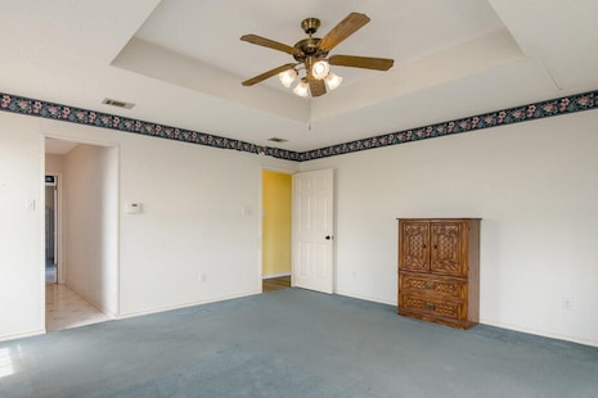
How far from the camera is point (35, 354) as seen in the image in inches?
112

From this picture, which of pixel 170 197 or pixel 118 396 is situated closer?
pixel 118 396

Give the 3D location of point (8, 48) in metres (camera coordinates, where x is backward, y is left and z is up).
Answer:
(-2.44, 2.13, 1.11)

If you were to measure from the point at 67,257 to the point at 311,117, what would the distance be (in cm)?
494

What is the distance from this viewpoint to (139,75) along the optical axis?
2.97m

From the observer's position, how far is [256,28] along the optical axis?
2838 mm

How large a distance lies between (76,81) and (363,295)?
458cm

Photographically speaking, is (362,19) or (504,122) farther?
(504,122)

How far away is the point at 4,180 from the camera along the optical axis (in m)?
3.22

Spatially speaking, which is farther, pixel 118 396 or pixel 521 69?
pixel 521 69

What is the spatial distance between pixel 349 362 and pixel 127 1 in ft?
10.1

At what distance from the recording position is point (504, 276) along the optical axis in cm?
430

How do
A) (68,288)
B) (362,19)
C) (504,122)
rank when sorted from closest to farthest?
1. (362,19)
2. (504,122)
3. (68,288)

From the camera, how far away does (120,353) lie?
9.78 feet

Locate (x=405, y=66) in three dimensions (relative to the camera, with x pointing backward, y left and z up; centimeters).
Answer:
(-361, -99, 126)

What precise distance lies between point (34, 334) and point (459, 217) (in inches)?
196

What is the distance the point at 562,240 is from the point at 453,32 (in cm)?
245

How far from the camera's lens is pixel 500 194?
4.37 m

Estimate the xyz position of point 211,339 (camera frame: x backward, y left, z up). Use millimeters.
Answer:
(-3438, 891, -1425)

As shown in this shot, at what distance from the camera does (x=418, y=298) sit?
4.48 metres

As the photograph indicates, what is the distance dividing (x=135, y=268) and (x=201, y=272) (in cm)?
97

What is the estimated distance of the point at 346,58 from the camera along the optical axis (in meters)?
2.57

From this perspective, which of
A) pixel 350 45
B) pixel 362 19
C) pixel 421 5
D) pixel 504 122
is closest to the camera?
pixel 362 19
